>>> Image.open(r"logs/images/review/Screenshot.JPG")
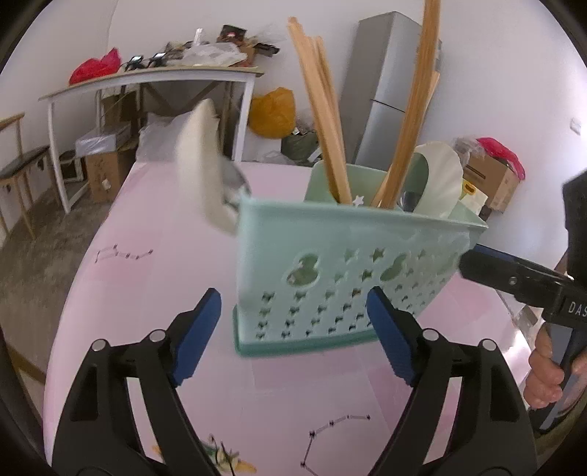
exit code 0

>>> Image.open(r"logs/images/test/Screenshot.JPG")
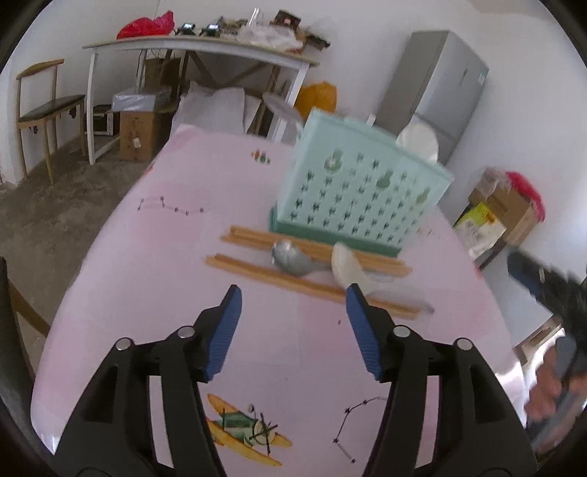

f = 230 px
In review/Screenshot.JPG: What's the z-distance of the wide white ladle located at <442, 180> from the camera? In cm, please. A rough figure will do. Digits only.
15
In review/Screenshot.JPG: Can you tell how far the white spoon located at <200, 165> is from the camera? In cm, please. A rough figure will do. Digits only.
8
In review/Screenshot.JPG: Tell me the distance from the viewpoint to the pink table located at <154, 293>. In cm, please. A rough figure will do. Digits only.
18
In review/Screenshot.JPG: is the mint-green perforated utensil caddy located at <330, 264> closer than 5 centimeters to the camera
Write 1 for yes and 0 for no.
0
